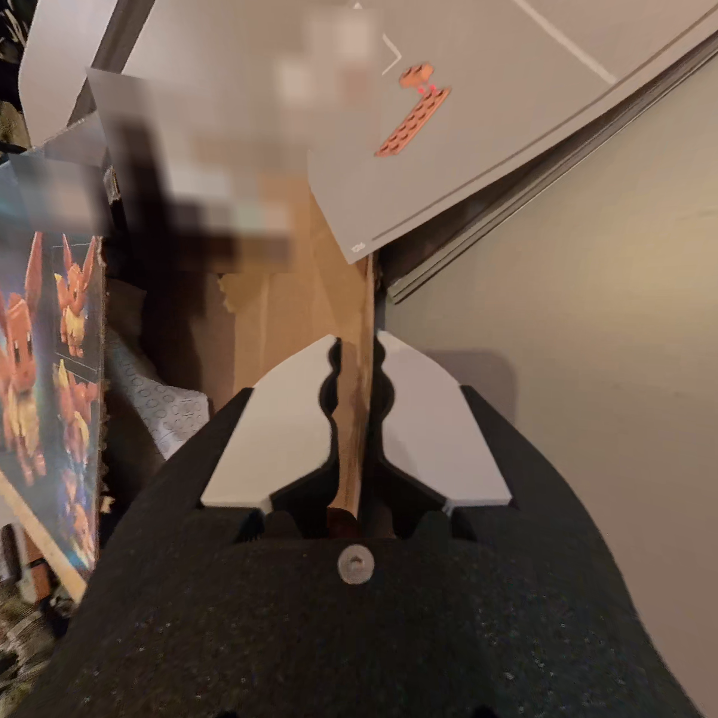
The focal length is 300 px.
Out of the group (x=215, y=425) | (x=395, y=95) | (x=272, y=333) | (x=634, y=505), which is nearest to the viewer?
(x=215, y=425)

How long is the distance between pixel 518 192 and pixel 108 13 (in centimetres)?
37.9

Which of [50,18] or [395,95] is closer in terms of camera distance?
[395,95]

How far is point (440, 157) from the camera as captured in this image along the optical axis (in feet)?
0.364

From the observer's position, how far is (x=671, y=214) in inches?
3.66

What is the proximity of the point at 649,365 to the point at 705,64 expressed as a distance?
3.45 inches

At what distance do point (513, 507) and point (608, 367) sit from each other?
73 millimetres

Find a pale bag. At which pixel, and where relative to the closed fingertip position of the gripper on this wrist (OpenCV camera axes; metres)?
(167, 408), offset (-0.115, 0.039, 0.038)

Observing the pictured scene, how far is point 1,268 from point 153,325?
0.091 m

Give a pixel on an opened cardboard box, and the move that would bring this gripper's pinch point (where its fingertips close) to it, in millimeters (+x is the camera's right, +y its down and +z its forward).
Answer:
(295, 310), offset (-35, -18, 27)

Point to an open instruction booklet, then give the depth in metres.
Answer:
(485, 128), 0.109 metres

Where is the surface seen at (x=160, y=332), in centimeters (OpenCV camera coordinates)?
(-16.3, -2.2, 24.7)

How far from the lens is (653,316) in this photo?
0.317 feet

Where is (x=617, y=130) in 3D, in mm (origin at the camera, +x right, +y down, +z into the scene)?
(84, -74, 97)

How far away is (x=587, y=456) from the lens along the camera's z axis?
0.108 meters

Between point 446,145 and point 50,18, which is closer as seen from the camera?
point 446,145

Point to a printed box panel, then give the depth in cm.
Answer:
[51, 388], 17.2 cm

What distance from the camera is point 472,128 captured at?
0.111m

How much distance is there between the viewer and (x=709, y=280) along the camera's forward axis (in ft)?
0.295

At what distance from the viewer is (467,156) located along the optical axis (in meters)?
0.109

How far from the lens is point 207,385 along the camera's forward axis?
0.220 m
